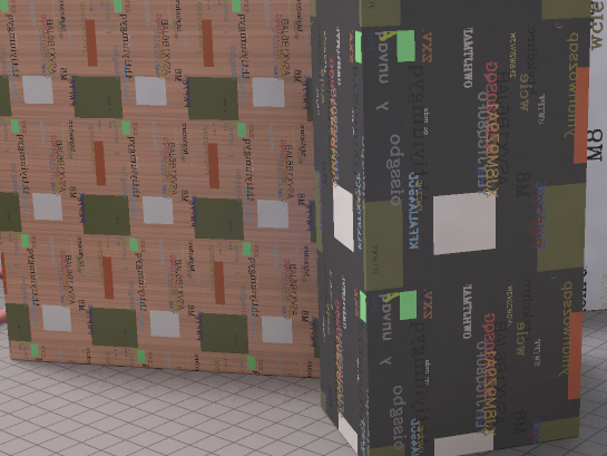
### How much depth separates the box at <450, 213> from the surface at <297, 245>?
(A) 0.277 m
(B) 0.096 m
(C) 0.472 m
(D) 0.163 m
B

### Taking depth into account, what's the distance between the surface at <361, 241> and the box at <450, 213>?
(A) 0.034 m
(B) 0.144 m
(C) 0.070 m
A

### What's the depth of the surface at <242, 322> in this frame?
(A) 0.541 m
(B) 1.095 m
A

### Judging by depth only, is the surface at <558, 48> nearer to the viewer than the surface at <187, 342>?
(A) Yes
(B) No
A

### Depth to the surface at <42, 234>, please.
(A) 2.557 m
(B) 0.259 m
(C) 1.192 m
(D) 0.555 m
D

